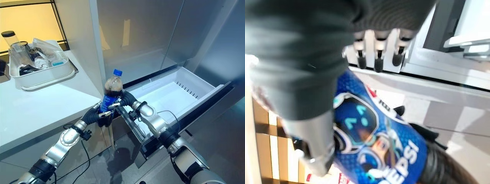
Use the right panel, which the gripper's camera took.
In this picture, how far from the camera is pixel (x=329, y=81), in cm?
roughly 6.0 centimeters
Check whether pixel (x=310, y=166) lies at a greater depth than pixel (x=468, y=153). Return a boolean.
false
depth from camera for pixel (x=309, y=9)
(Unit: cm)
roughly 4.2 centimeters
